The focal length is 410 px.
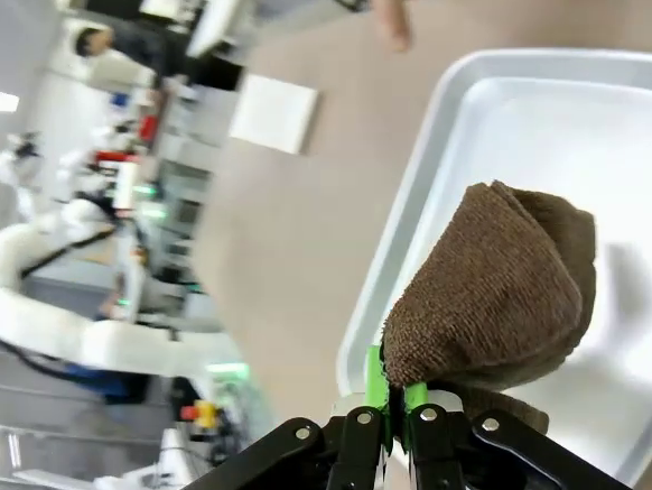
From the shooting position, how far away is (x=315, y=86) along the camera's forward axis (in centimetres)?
63.3

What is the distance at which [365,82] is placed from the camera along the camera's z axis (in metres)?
0.512

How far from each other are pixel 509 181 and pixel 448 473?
283 millimetres

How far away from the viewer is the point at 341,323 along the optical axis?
1.513ft

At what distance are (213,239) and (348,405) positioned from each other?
0.858 m

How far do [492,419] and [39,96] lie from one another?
6.285m

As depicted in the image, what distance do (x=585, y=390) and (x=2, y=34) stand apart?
4.505 m

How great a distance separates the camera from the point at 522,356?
11.7cm

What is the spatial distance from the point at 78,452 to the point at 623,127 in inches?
170.95

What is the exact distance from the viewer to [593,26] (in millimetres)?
248

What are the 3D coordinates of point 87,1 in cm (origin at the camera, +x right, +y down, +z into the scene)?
(-345.9, -360.3, 452.8)

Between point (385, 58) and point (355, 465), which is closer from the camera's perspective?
point (355, 465)

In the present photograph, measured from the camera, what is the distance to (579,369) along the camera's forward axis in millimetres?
230

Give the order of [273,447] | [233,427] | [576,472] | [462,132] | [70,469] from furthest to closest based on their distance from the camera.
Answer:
1. [70,469]
2. [233,427]
3. [462,132]
4. [273,447]
5. [576,472]

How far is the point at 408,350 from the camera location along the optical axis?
4.60 inches

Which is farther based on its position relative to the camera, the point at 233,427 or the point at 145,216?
the point at 145,216

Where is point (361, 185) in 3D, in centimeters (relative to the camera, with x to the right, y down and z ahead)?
(4.2, -7.0, 47.9)

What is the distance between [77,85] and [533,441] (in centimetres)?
627.4

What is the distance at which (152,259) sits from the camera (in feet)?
7.368

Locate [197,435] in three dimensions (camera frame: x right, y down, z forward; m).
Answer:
(-0.366, 0.547, 1.050)

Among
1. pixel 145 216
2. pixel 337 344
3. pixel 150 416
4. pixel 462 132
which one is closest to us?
pixel 462 132

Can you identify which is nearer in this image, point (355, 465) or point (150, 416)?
point (355, 465)

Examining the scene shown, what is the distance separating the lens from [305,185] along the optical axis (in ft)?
1.956
